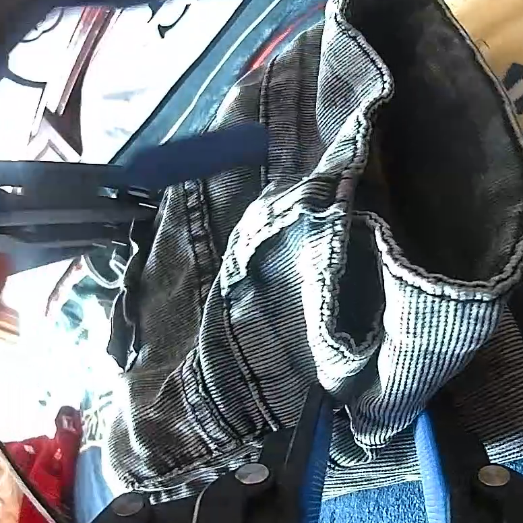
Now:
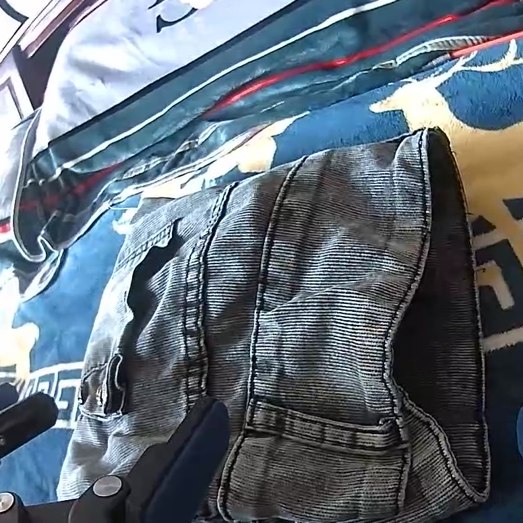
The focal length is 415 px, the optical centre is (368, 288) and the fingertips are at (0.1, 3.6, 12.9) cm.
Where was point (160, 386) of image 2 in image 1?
[171, 307]
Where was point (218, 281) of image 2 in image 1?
[221, 175]
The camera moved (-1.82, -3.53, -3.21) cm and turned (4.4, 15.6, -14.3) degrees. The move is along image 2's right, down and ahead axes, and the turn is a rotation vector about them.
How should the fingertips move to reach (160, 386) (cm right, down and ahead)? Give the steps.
Match in image 1: (171, 307)
Lens distortion: too large to triangulate
Depth by eye: about 16.9 cm
Right of the camera: about -9.5 cm
Down from the camera: about 4.5 cm
From the fingertips = (right, down, depth) - fingertips = (-9.5, 4.5, 16.9) - (0.1, 3.6, 12.9) = (-9.6, 0.9, 4.0) cm
Between the fingers? no
